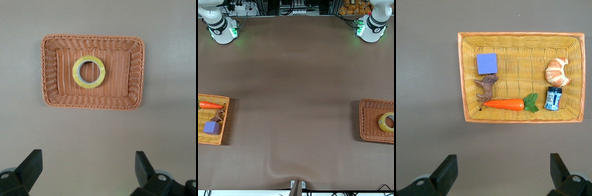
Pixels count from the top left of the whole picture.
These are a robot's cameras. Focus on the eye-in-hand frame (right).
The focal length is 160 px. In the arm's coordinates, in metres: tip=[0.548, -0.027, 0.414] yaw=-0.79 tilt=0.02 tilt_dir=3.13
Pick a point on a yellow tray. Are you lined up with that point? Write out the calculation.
Yellow tray: at (521, 35)
Going straight down, the gripper lands at: (512, 101)
Offset right in the picture: about 0.032 m
Offset up in the picture: about 0.209 m
Picture right, in the arm's axes = (cos(yaw), sin(yaw)) = (cos(-0.79), sin(-0.79)) = (0.704, -0.710)
Picture up, in the arm's axes = (-sin(yaw), cos(yaw)) = (0.710, 0.704)
Move = offset right * picture right + offset up * picture up = 0.032 * (0.704, -0.710) + 0.209 * (0.710, 0.704) = (0.171, 0.124) m
Target = tip + move = (0.548, -0.027) + (0.171, 0.124) = (0.719, 0.097) m
Distance to move = sqrt(0.171^2 + 0.124^2) = 0.211 m
Lined up (within 0.02 m)? 0.211 >= 0.02, so no
